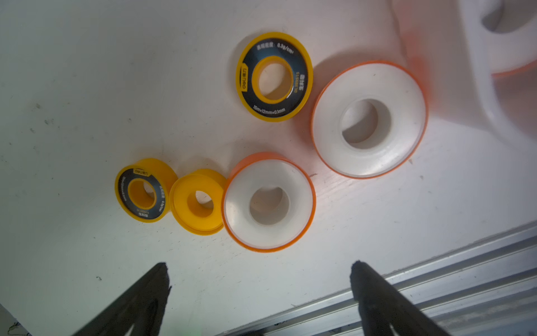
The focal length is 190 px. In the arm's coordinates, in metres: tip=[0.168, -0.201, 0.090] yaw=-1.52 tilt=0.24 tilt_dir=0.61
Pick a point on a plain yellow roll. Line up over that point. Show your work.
Plain yellow roll: pixel (198, 202)
Where the gripper would land: (275, 212)
Gap right in the image: about -0.077 m
Gap up in the image: about -0.007 m (measured parallel to the ground, though from here the point appears above the landing spot)
Image right, in the arm's axes = (cos(yaw), sin(yaw)) = (cos(-1.52), sin(-1.52)) = (0.051, -0.999)
Image up, in the arm's axes = (-sin(yaw), cos(yaw)) = (0.999, 0.051)
Move = gap right * image right + gap up * image up = -0.077 * (0.051, -0.999) + (-0.007) * (0.999, 0.051) = (-0.011, 0.077) m
Target = tip + move = (0.168, -0.201) + (-0.011, 0.077) = (0.157, -0.124) m
Length of the move = sqrt((-0.011)^2 + 0.077^2) = 0.078 m
Lined up to begin with (within 0.02 m)? 0.078 >= 0.02, so no
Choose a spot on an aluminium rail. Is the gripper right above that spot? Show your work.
Aluminium rail: pixel (435, 276)
Where the gripper would land: (275, 212)
Gap right in the image: about 0.148 m
Gap up in the image: about -0.065 m
Image right, in the arm's axes = (cos(yaw), sin(yaw)) = (cos(-1.52), sin(-1.52)) = (0.051, -0.999)
Image up, in the arm's axes = (-sin(yaw), cos(yaw)) = (0.999, 0.051)
Move = gap right * image right + gap up * image up = 0.148 * (0.051, -0.999) + (-0.065) * (0.999, 0.051) = (-0.057, -0.151) m
Target = tip + move = (0.168, -0.201) + (-0.057, -0.151) = (0.111, -0.352) m
Length of the move = sqrt((-0.057)^2 + (-0.151)^2) = 0.161 m
Lined up (within 0.02 m)? 0.161 >= 0.02, so no
